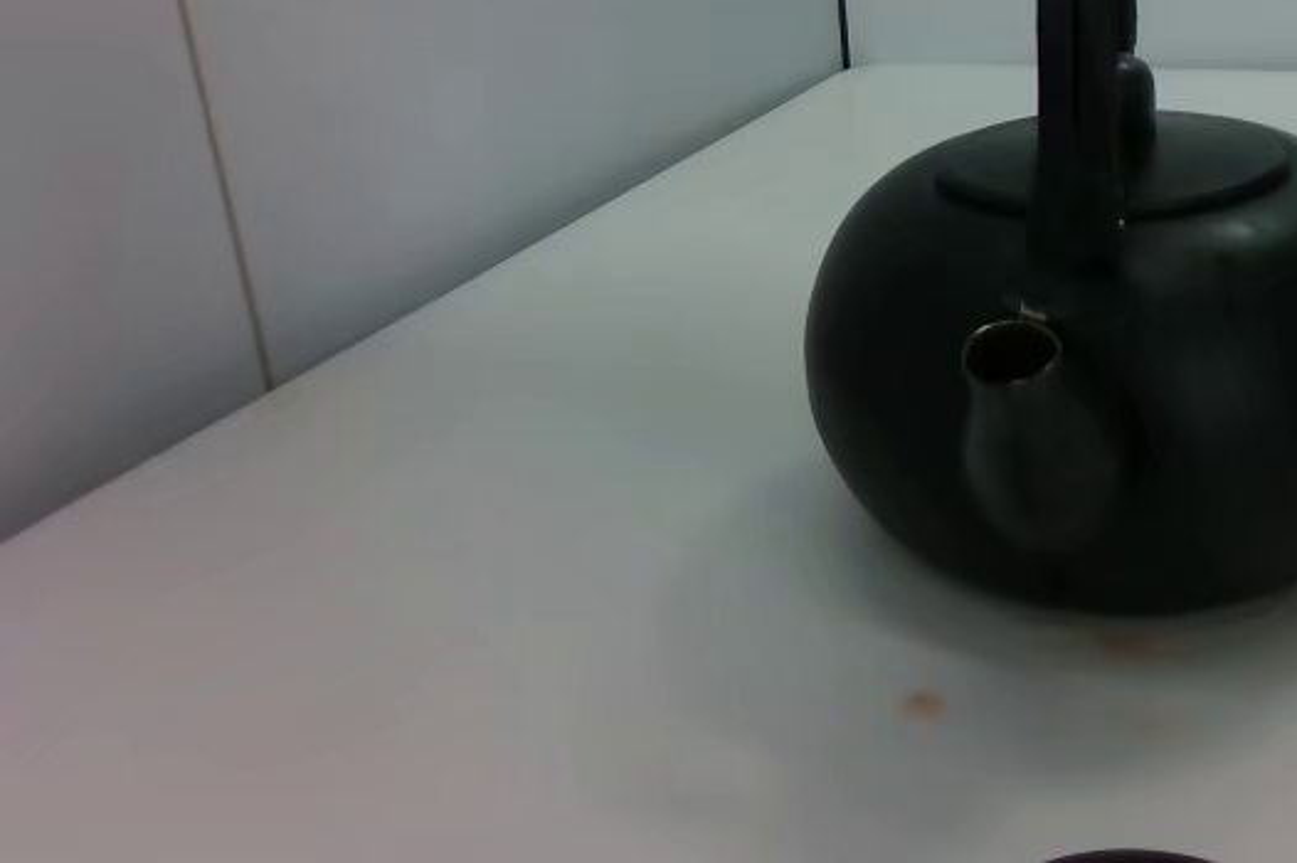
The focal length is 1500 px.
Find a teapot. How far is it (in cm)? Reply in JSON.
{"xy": [1160, 383], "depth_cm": 27.8}
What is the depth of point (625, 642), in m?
0.327
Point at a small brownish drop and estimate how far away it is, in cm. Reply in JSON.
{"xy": [918, 701], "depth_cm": 29.8}
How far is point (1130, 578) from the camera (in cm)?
29.8
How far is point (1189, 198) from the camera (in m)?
0.295
